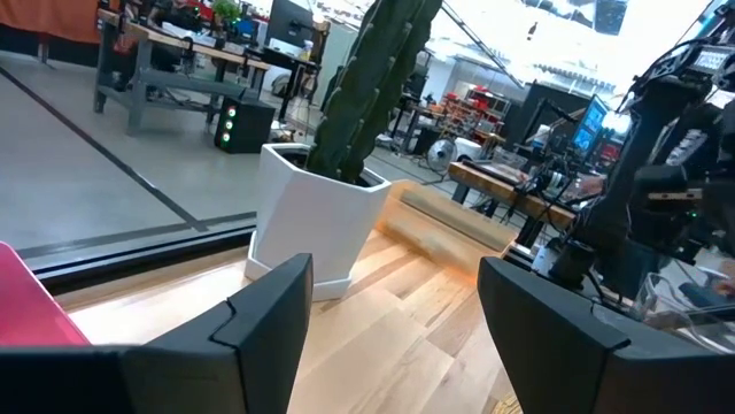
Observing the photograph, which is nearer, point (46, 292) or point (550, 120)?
point (46, 292)

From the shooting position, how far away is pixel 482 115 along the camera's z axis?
15.500ft

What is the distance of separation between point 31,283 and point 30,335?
0.115 feet

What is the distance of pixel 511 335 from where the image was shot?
8.8cm

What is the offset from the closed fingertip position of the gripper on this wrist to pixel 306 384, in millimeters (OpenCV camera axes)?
(-63, 123, 193)

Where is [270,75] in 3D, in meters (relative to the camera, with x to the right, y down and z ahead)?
(-1.157, -1.566, 4.303)

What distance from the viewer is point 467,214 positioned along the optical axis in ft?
2.52

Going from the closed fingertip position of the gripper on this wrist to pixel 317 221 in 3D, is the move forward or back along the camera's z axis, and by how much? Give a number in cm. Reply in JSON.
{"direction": "forward", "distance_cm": 25.8}

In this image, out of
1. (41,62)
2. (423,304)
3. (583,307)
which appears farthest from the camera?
(41,62)

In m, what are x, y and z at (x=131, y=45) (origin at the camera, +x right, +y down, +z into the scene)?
(-2.024, -1.398, 3.122)

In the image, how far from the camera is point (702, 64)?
1.695 ft

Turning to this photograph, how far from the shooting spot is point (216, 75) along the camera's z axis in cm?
345.0

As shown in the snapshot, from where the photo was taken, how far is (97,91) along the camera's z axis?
10.673ft

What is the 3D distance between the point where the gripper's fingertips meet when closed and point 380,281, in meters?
0.40

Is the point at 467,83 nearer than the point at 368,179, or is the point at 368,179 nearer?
the point at 368,179

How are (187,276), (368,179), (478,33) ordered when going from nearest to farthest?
(187,276) < (368,179) < (478,33)

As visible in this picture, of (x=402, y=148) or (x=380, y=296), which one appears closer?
(x=380, y=296)

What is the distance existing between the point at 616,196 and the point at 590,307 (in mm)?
680

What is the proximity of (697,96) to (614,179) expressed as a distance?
16.6 centimetres

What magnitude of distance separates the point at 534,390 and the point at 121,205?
7.777ft

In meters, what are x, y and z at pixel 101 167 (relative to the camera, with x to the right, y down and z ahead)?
(-1.690, -0.272, 2.320)

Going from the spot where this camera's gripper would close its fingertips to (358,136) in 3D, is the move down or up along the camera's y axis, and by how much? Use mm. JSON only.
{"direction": "up", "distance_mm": 93}

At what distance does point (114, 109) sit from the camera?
3438 millimetres

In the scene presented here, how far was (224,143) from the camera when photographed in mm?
3272

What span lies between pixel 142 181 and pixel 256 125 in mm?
1250

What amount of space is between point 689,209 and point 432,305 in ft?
1.00

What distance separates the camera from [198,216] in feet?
7.15
